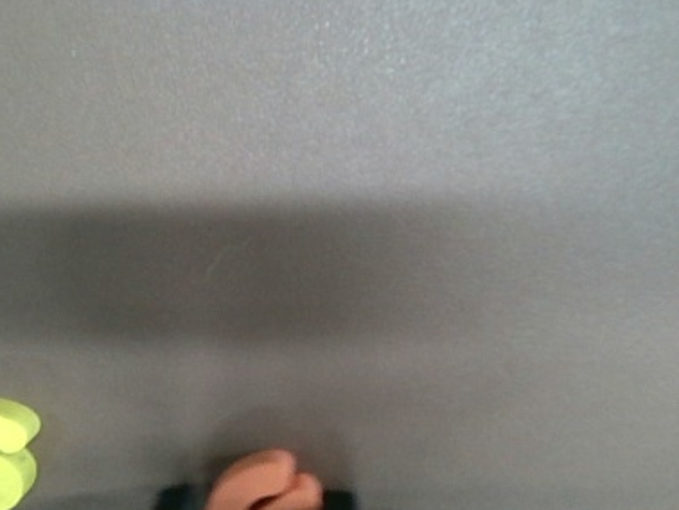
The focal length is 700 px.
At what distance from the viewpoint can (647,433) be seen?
15.2 cm

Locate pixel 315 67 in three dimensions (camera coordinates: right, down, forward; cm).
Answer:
(-0.5, -3.7, 14.0)

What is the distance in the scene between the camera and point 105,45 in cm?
13.9

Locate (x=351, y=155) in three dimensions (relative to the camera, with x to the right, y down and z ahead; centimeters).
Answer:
(0.2, -2.0, 14.3)

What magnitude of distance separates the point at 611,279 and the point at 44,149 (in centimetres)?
12.1

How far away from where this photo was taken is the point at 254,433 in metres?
0.152

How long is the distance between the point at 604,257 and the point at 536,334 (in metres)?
0.021

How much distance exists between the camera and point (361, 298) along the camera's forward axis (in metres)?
0.147

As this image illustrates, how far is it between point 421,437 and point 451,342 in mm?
22

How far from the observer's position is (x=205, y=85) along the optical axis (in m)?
0.140

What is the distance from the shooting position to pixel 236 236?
14.5 cm

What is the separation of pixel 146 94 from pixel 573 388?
0.109 meters

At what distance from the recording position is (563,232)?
145 millimetres

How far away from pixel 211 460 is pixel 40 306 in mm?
51

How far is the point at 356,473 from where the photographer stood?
0.153 meters

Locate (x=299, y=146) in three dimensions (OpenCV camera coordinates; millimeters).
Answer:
(-8, -22, 142)

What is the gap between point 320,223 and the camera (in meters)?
0.145

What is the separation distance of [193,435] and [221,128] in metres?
0.067
